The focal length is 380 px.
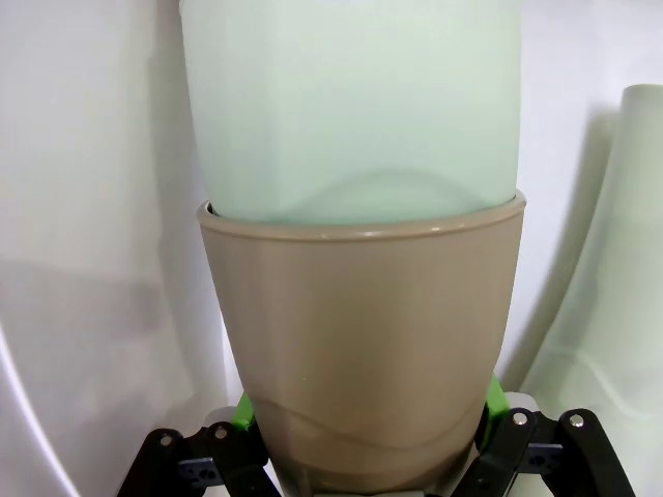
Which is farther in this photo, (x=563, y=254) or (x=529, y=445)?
(x=563, y=254)

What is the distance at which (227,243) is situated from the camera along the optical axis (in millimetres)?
67

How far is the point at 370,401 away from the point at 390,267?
0.03 meters

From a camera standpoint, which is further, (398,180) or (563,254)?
(563,254)

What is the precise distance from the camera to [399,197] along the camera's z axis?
61 millimetres

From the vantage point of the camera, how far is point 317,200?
2.42 inches

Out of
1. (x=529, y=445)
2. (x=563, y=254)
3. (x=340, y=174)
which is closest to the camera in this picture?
(x=340, y=174)

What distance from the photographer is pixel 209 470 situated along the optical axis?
89mm

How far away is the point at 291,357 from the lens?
0.07 metres

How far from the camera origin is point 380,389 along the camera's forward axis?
0.235 feet

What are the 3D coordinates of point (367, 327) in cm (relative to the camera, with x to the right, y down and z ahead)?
(0.6, 1.3, 6.5)

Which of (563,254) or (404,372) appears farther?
(563,254)

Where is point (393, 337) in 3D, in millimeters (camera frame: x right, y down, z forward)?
(11, 15, 66)

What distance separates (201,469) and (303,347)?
5.5 centimetres

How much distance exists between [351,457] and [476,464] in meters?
0.03

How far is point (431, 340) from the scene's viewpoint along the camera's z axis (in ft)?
0.22

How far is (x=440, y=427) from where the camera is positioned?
3.21 inches

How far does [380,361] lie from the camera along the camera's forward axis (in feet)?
0.23

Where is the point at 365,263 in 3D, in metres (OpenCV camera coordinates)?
(0.005, 0.001, 0.060)

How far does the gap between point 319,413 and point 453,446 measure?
42 mm

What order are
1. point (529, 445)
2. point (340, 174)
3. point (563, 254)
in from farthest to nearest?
point (563, 254)
point (529, 445)
point (340, 174)

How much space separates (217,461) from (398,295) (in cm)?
6.7
